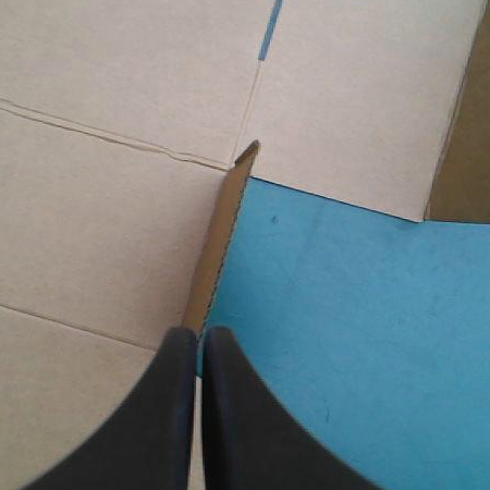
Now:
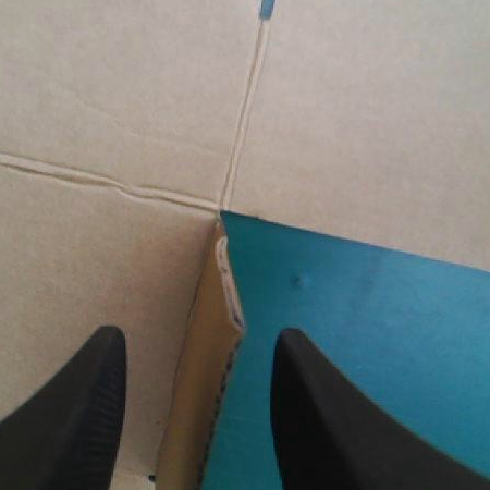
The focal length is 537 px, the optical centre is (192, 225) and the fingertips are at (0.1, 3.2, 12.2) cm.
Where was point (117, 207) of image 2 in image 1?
[164, 166]
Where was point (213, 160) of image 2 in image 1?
[227, 139]
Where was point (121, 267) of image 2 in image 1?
[163, 205]
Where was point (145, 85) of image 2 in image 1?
[189, 93]
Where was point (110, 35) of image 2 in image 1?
[170, 64]
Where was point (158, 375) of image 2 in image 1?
[181, 278]
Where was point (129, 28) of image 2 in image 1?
[181, 61]
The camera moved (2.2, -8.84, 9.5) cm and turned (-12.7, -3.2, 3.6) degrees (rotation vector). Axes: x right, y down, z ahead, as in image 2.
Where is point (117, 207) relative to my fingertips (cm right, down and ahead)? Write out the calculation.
Same point in image 1: (164, 166)
Lens distortion: small
Without the rotation = (164, 166) rotated by (12.7, 3.2, -3.6) degrees = (186, 42)
Shift in y = 42 - 207 = -165 px
Pixels from centre = 42 - 225 = -183 px
Depth = (focal length × move down - pixels from centre × move ahead) / shift = (537 × (-8.84) - (-183) × 9.5) / (-165) = (-4747.08 - (-1738.5)) / (-165) = -3008.58 / (-165) = 18.2 cm
Right of the camera = (x - centre x) × depth / focal length = (117 - 192) × 18.2 / 537 = -2.5 cm
Down from the camera = (y - centre y) × depth / focal length = (207 - 225) × 18.2 / 537 = -0.6 cm
Offset = (right, down, depth) - fingertips = (-2.5, -0.6, 18.2) - (0.1, 3.2, 12.2) = (-2.6, -3.8, 6.0) cm
Between the fingers? no
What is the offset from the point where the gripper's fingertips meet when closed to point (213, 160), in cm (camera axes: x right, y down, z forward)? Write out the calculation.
Same point in image 1: (227, 139)
Lens distortion: small
Without the rotation = (227, 139) rotated by (12.7, 3.2, -3.6) degrees = (251, 6)
Shift in y = 6 - 160 = -154 px
Pixels from centre = 6 - 225 = -219 px
Depth = (focal length × move down - pixels from centre × move ahead) / shift = (537 × (-8.84) - (-219) × 9.5) / (-154) = (-4747.08 - (-2080.5)) / (-154) = -2666.58 / (-154) = 17.3 cm
Right of the camera = (x - centre x) × depth / focal length = (213 - 192) × 17.3 / 537 = 0.7 cm
Down from the camera = (y - centre y) × depth / focal length = (160 - 225) × 17.3 / 537 = -2.1 cm
Offset = (right, down, depth) - fingertips = (0.7, -2.1, 17.3) - (0.1, 3.2, 12.2) = (0.6, -5.3, 5.1) cm
Between the fingers? no
